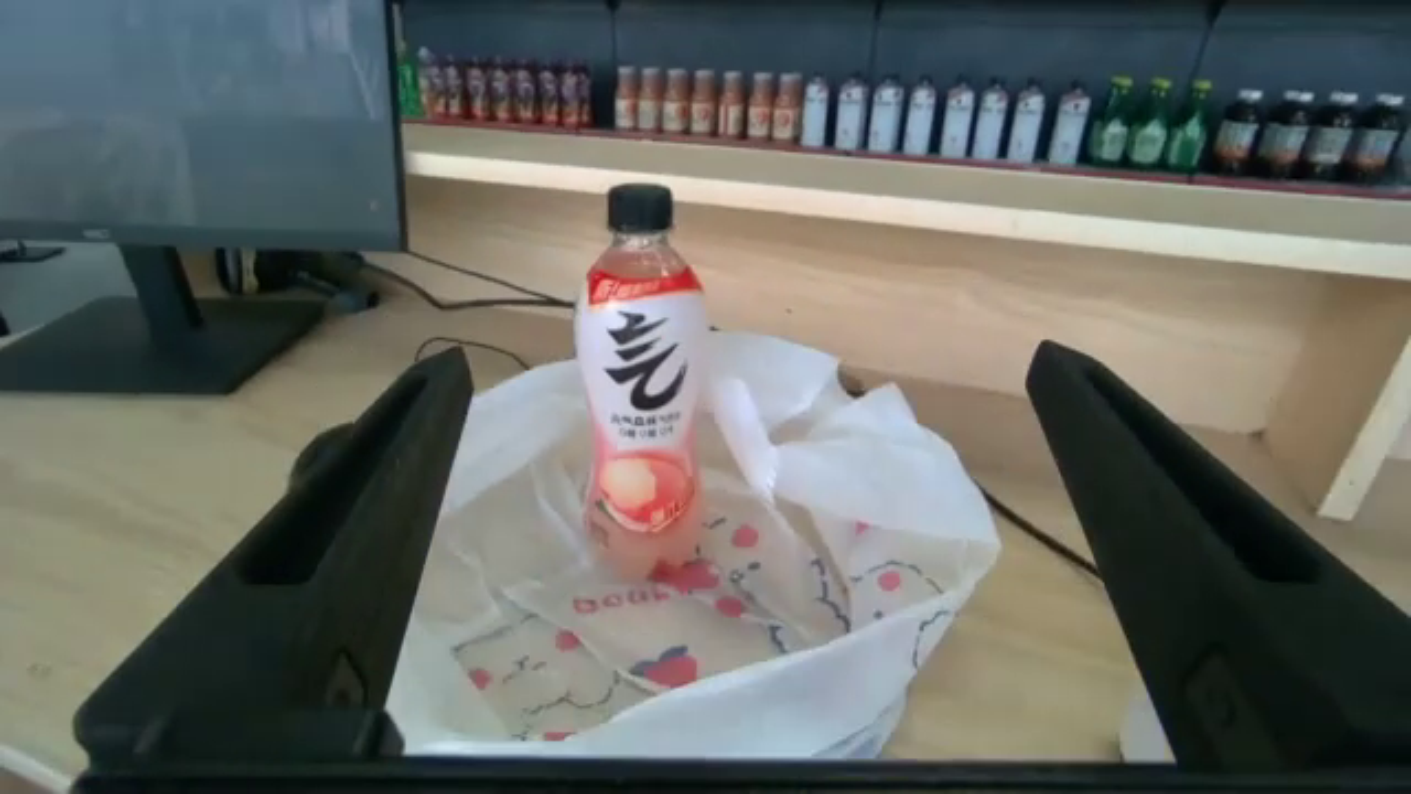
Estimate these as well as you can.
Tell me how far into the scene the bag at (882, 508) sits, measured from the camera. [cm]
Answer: ~35.6 cm
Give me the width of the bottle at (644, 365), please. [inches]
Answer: ~2.2 in
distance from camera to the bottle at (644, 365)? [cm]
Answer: ~33.5 cm
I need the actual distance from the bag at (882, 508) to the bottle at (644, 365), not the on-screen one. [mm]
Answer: ~137 mm
